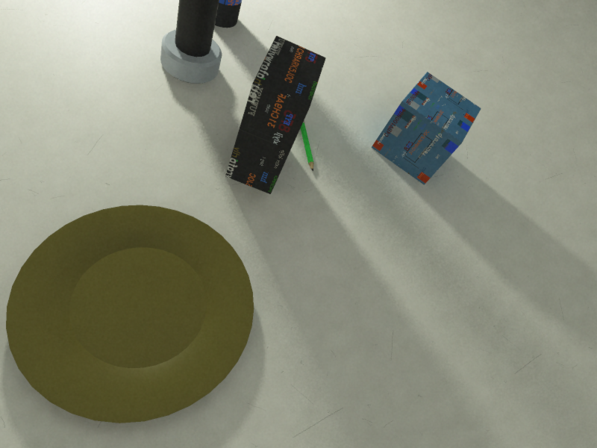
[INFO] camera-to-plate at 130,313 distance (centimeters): 40.3
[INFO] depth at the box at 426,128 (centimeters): 59.4
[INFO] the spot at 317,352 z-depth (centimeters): 44.7
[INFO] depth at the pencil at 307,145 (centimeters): 60.5
